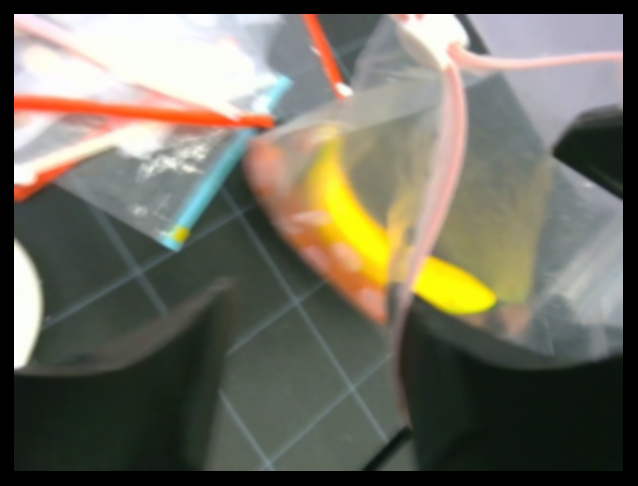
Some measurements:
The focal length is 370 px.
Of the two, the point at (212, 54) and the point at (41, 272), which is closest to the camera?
The point at (41, 272) is closer to the camera.
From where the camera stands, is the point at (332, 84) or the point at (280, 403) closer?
The point at (280, 403).
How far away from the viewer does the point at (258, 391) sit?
Approximately 35.6 cm.
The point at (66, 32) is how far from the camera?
Around 34.1 cm.
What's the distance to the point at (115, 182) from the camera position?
The camera is 33.9 cm from the point at (115, 182).
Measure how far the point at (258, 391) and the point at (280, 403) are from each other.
Around 2.6 cm.
